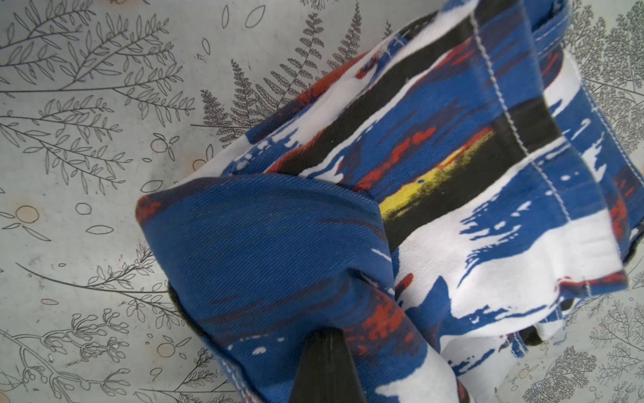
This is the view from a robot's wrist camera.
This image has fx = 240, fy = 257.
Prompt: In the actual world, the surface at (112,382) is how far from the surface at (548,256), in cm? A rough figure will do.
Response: I get 25 cm.

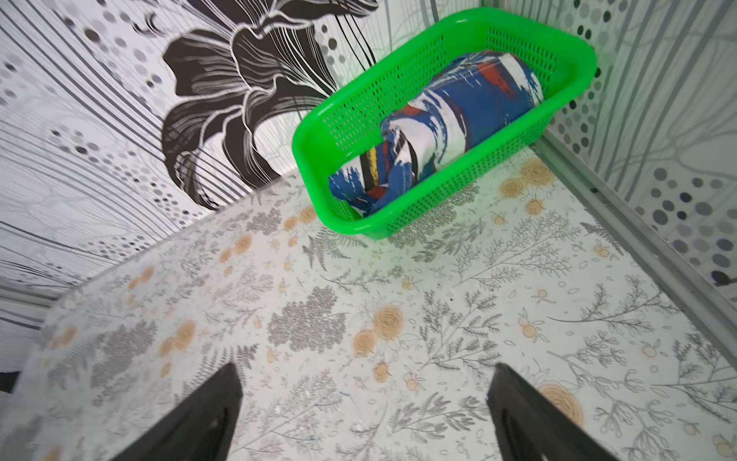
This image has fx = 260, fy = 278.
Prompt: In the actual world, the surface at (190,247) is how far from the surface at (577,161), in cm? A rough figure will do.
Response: I get 74 cm.

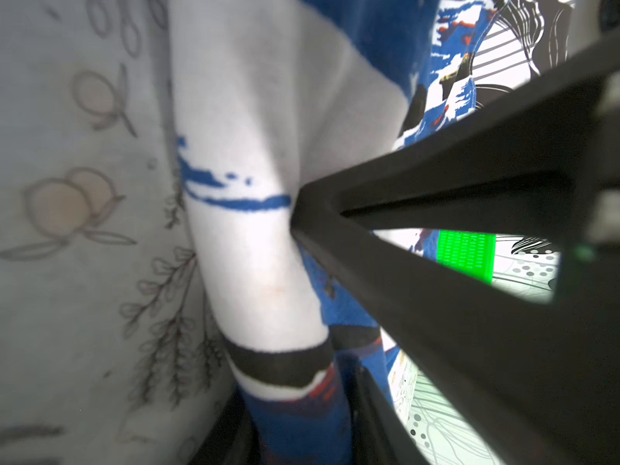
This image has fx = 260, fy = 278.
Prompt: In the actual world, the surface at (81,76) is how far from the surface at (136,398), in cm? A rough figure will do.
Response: I get 6 cm.

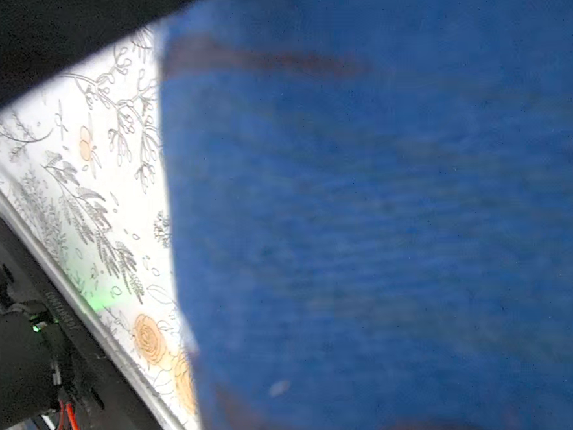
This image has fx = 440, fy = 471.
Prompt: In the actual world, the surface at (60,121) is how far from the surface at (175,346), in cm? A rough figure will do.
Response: I get 14 cm.

